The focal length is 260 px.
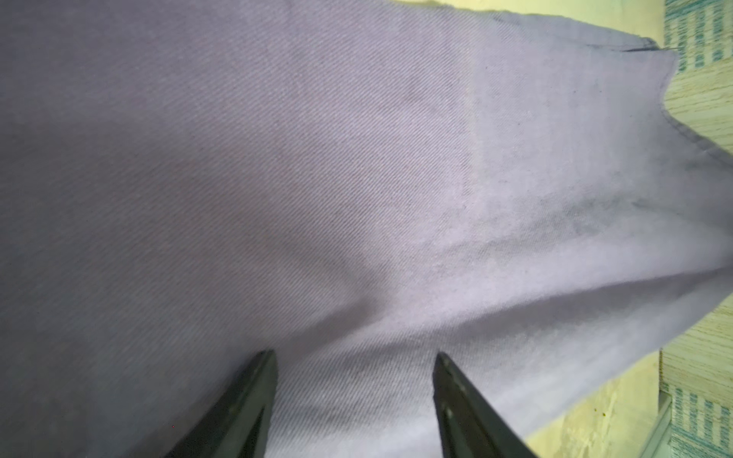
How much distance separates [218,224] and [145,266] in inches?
0.92

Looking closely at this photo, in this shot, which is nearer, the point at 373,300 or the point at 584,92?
the point at 373,300

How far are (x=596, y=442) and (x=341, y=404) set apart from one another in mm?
329

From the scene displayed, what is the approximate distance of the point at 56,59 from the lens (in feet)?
0.221

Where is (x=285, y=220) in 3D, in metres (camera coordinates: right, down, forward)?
(-0.026, -0.001, 0.096)

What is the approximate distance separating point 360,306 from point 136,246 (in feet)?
0.265

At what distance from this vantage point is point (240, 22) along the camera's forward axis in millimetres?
85

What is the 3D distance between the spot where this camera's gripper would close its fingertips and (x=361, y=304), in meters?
0.025

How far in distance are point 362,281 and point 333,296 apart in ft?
0.045

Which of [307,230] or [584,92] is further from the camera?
[584,92]

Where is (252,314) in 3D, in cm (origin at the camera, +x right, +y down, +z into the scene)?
(-3.7, 3.1, 9.3)

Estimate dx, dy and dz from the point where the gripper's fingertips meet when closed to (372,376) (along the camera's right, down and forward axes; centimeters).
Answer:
(0.8, 1.2, 1.8)

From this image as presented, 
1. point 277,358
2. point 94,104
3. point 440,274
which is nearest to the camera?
point 94,104

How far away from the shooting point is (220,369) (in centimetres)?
8.7

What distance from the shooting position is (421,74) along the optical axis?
0.115 m

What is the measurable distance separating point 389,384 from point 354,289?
0.144 feet

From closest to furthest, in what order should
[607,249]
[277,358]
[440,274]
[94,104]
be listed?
1. [94,104]
2. [277,358]
3. [440,274]
4. [607,249]

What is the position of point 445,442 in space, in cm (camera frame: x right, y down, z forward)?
(2.9, 6.6, 8.2)

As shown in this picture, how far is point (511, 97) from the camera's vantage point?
0.146m

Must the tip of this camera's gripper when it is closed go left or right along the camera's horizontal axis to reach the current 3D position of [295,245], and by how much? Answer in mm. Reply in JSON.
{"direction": "left", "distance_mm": 22}

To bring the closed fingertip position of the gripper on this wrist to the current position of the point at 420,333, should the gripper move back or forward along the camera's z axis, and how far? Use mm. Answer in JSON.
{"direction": "forward", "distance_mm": 30}

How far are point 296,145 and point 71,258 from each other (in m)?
0.071

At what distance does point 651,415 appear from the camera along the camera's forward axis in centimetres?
35.1

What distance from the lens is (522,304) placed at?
144 mm

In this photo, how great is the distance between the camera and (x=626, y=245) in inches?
7.14

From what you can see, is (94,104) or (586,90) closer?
(94,104)

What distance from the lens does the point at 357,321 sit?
0.365ft
